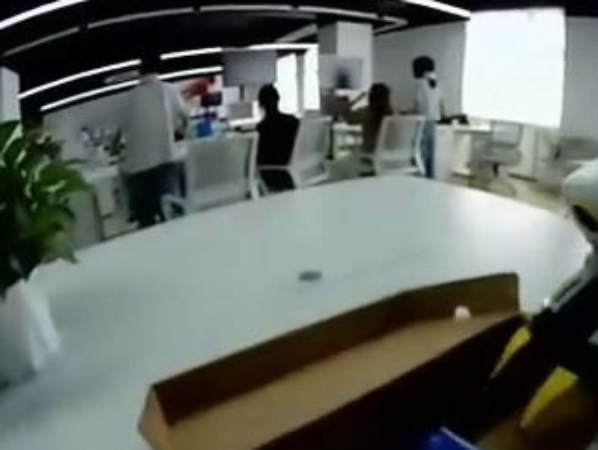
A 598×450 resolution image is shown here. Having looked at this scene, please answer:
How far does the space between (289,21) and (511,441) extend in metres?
6.878

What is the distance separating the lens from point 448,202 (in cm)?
97.6

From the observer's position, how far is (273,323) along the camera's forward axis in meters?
0.493

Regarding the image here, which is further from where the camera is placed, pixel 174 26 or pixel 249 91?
pixel 174 26

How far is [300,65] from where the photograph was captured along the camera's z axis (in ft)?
21.836

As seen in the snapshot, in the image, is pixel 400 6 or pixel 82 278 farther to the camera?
pixel 400 6

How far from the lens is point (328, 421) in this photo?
21.3cm

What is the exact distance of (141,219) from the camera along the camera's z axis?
274.3 cm

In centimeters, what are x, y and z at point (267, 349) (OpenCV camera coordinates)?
(-3.3, 11.6, 36.0)

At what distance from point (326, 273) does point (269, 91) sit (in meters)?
2.406

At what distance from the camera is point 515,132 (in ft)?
12.806

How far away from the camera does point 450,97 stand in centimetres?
527.4

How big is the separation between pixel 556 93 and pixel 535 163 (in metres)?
0.987

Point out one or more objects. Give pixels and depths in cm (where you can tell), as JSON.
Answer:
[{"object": "table", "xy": [123, 325], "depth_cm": 54.2}, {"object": "open cardboard shoe box", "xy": [345, 380]}]

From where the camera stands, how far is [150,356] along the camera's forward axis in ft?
1.489

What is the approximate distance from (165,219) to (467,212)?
2.177 meters

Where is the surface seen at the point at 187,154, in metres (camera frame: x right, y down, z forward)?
(-0.641, -0.413, 2.149)

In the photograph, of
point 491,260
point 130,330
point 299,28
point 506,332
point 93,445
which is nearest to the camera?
point 506,332
